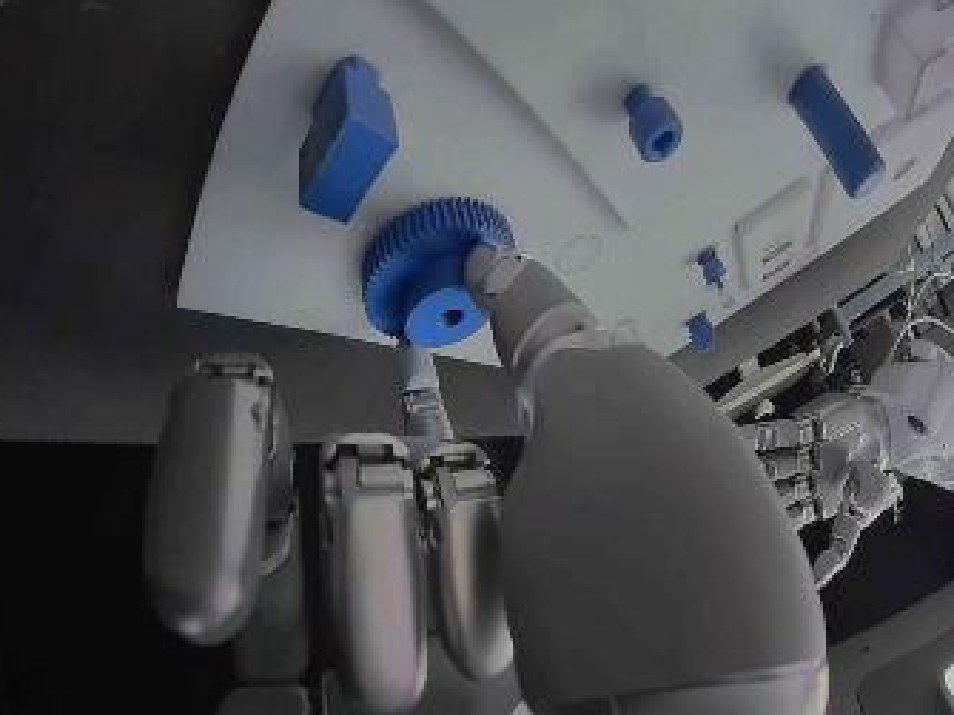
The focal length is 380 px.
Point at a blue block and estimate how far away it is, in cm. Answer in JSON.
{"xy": [346, 135], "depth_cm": 6.0}
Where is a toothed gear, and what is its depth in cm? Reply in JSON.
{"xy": [437, 266], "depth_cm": 12.2}
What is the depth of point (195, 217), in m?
0.083
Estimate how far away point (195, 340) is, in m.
0.121
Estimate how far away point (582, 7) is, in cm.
6.4
